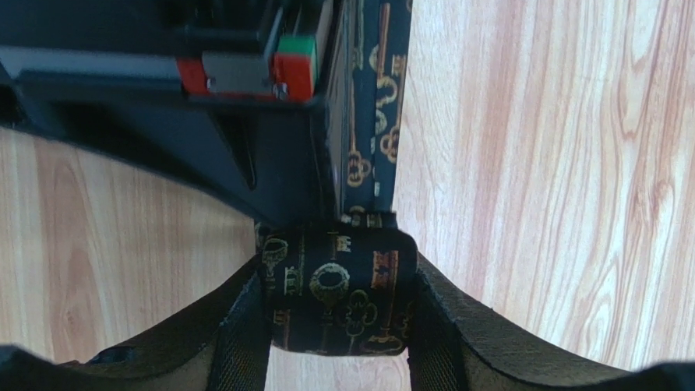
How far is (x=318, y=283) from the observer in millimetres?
119

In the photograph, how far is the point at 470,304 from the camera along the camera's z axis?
10.2cm

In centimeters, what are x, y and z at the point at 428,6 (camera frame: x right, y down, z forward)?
(2.6, -6.0, 16.2)

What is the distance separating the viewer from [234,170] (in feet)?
0.413

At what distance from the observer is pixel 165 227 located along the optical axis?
16.4cm

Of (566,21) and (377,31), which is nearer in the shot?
(377,31)

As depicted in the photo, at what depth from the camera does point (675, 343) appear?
0.670 feet

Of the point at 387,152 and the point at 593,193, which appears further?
the point at 593,193

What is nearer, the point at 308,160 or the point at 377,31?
the point at 308,160

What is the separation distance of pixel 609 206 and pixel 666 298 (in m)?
0.048

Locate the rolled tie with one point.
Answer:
[339, 290]

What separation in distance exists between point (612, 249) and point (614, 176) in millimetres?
28

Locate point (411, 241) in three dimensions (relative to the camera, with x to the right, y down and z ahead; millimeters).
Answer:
(16, 11, 125)

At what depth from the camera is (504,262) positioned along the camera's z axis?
0.607 feet

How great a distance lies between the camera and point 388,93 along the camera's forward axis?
0.154 metres

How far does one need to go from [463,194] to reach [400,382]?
7.4 centimetres

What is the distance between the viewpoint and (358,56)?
0.147 metres

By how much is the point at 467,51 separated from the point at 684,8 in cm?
8.0
